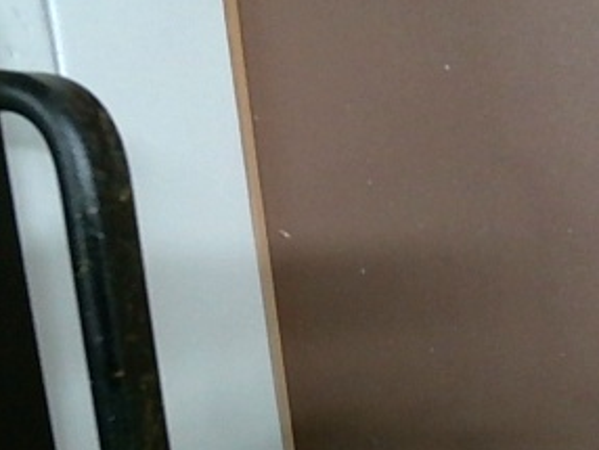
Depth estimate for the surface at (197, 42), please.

I'd estimate 26.1 cm.

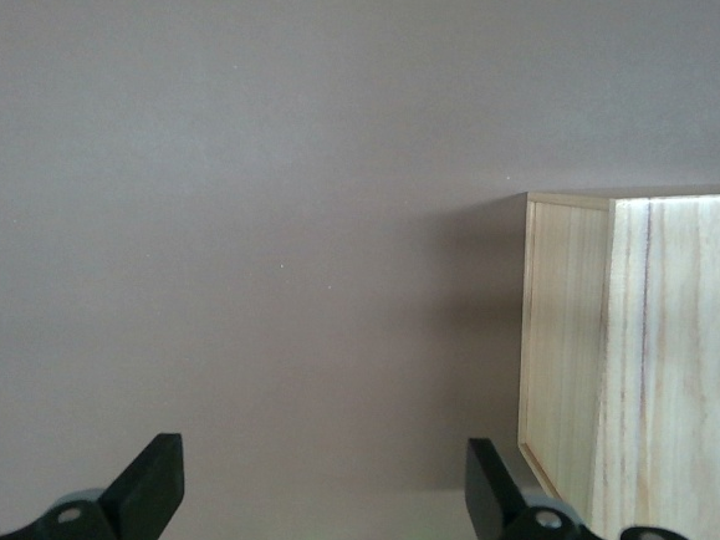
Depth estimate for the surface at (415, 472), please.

I'd estimate 66.5 cm.

